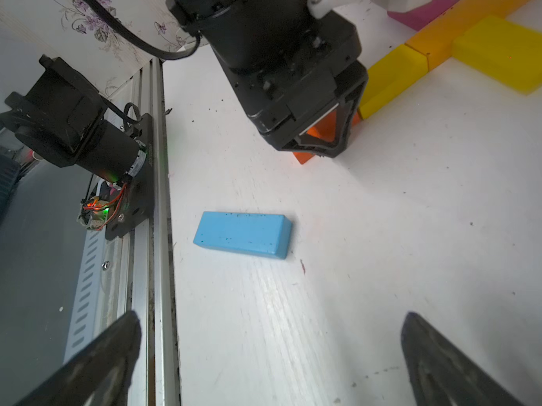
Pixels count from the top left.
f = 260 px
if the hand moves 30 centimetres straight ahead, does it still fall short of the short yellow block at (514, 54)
no
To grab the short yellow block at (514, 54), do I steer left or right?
right
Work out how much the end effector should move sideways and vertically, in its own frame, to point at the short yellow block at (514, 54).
right 15.9 centimetres / up 7.8 centimetres
